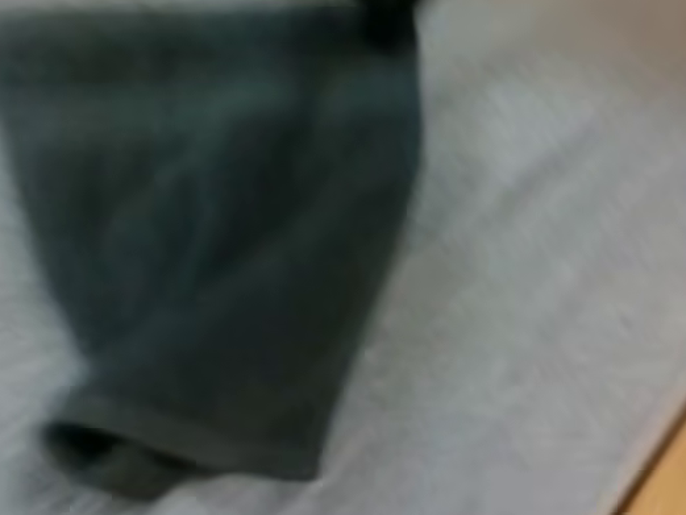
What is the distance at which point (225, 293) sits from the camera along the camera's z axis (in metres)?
0.344

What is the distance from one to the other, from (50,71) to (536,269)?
0.242 m

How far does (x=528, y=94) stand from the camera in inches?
17.16

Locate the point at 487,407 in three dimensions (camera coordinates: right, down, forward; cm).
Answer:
(6.4, 6.6, 35.0)

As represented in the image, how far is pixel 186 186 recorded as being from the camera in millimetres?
362

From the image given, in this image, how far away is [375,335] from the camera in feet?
1.155

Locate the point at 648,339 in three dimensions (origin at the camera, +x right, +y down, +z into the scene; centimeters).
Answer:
(14.8, 4.0, 38.5)

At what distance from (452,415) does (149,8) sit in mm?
242

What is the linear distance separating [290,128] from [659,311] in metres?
0.202

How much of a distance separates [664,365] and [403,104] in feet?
0.597

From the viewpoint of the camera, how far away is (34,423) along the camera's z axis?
0.304 metres

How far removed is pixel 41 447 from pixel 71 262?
0.076m

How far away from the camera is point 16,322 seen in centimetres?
31.9

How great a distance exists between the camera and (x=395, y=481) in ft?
1.068

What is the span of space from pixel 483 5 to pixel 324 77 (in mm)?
114

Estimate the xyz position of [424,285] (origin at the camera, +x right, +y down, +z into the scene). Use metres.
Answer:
(0.038, 0.013, 0.369)

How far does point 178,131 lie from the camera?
0.373 m

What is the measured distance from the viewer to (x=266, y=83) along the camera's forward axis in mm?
397
